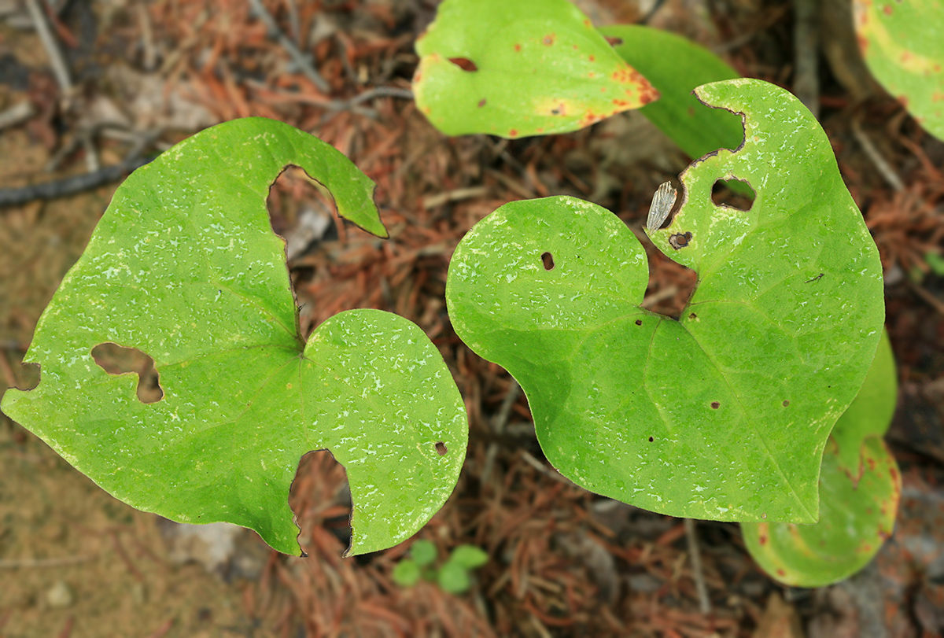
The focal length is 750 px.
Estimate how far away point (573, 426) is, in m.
0.111
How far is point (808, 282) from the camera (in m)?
0.112
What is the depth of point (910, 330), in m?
0.186
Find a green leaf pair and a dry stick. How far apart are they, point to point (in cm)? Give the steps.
Green leaf pair: pixel (444, 572), depth ≈ 16.5 cm
Dry stick: pixel (697, 567), depth ≈ 17.2 cm
Difference across the image ≈ 5.8 cm
Depth difference = 17.2 - 16.5 = 0.7 cm
Total distance = √(difference across the image² + depth difference²) = √(5.8² + 0.7²) = 5.8 cm
